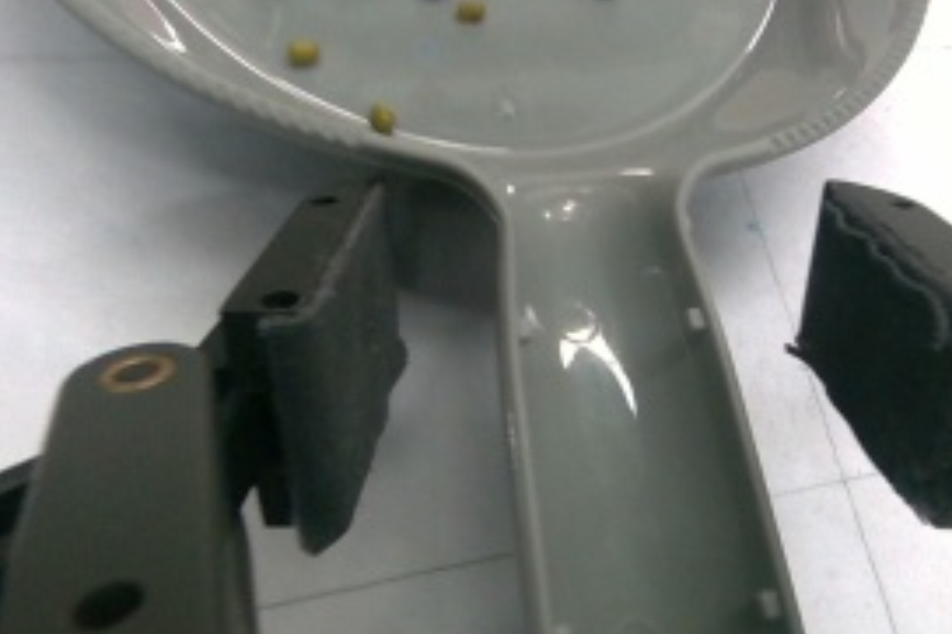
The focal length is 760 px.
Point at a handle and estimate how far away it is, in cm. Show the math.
Location: (656, 576)
Edges: (521, 479), (748, 440)
Span in the image = √((748 - 521)² + (479 - 440)²) = 230 px
Actual span ≈ 2.6 cm
Distance = focal length × actual span / span in the image = 760 × 2.6 / 230 = 8.6 cm
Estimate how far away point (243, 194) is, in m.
0.125
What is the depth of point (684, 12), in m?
0.152
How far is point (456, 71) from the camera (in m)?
0.138
